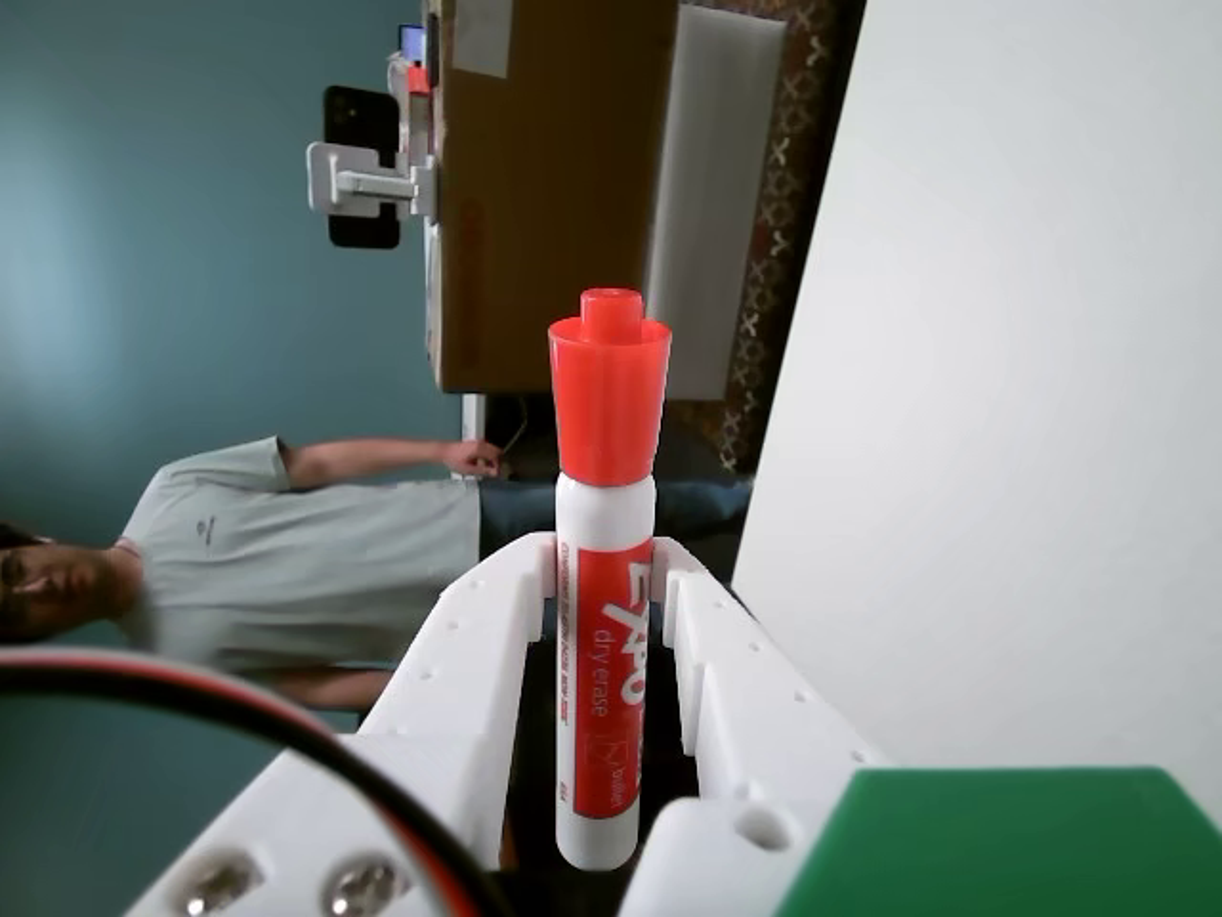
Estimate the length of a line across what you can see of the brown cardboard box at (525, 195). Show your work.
Physical size ≈ 22.2 cm
Edges: (440, 195), (652, 195)
Size in pixels = 652 - 440 = 212 px
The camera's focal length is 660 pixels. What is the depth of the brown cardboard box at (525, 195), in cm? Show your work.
Distance from the camera = focal length · physical size / size in pixels = 660 · 22.2 / 212 = 69.1 cm
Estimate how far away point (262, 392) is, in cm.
236.8
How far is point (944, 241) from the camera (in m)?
0.30
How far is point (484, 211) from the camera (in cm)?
67.9
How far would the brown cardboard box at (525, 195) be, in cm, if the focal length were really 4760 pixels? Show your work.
Distance from the camera = focal length · physical size / size in pixels = 4760 · 22.2 / 212 = 498.5 cm
